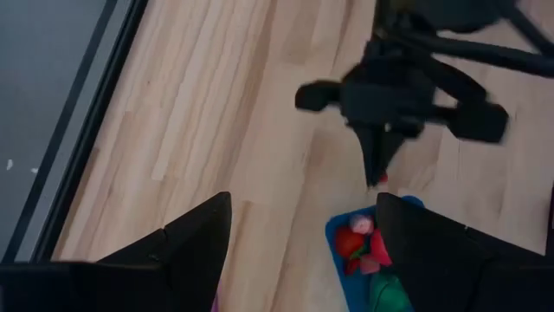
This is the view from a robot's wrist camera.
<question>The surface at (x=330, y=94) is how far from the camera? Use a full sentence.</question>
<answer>The distance from the camera to the surface at (x=330, y=94) is 0.288 metres.</answer>
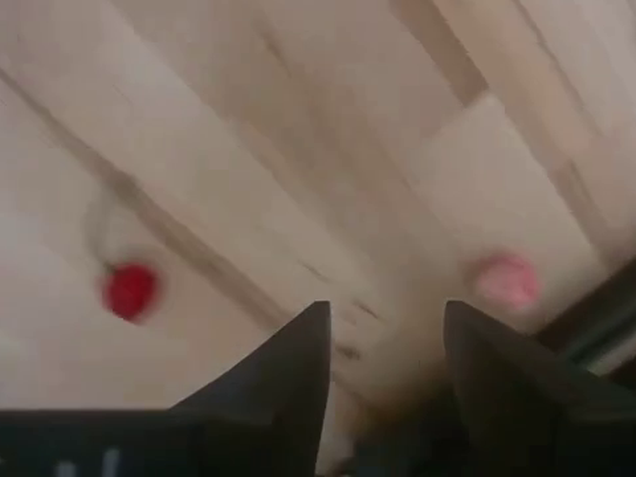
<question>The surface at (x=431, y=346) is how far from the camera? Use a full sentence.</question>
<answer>The distance from the camera to the surface at (x=431, y=346) is 0.222 metres.</answer>
